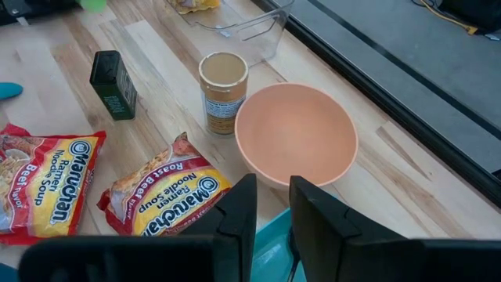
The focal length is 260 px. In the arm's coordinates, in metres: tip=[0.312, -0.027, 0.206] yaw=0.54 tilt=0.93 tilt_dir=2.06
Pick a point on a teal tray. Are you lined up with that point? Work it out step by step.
Teal tray: at (272, 261)
Spot straight below the gripper: (247, 260)
Error right in the picture ≈ 0.029 m
Error up in the picture ≈ -0.001 m
Picture right, in the arm's axes = (cos(yaw), sin(yaw)) = (cos(0.54), sin(0.54)) = (0.858, 0.514)
Picture up, in the arm's axes = (-sin(yaw), cos(yaw)) = (-0.514, 0.858)
Move = error right × picture right + error up × picture up = 0.029 × (0.858, 0.514) + (-0.001) × (-0.514, 0.858) = (0.025, 0.014) m
New position = tip + move = (0.312, -0.027) + (0.025, 0.014) = (0.337, -0.013) m
Distance to move = √(0.025² + 0.014²) = 0.029 m
Lined up (within 0.02 m)? 0.029 ≥ 0.02, so no
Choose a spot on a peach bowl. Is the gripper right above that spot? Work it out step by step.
Peach bowl: at (296, 132)
Spot straight below the gripper: (247, 260)
Error right in the picture ≈ 0.069 m
Error up in the picture ≈ 0.169 m
Picture right, in the arm's axes = (cos(yaw), sin(yaw)) = (cos(0.54), sin(0.54)) = (0.858, 0.514)
Picture up, in the arm's axes = (-sin(yaw), cos(yaw)) = (-0.514, 0.858)
Move = error right × picture right + error up × picture up = 0.069 × (0.858, 0.514) + 0.169 × (-0.514, 0.858) = (-0.028, 0.180) m
New position = tip + move = (0.312, -0.027) + (-0.028, 0.180) = (0.284, 0.153) m
Distance to move = √((-0.028)² + 0.180²) = 0.182 m
Lined up (within 0.02 m)? 0.182 ≥ 0.02, so no
